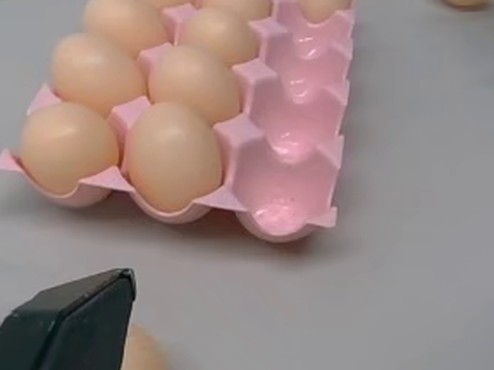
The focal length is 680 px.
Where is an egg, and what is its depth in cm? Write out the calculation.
Pixel: (172, 150)
Opposite edges: (144, 112), (197, 197)
Apparent size = √((197 - 144)² + (197 - 112)²) = 100 px
True size ≈ 3.9 cm
Depth = focal length × true size / apparent size = 680 × 3.9 / 100 = 26.5 cm
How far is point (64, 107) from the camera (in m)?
0.263
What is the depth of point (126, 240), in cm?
27.0
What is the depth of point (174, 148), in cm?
26.0
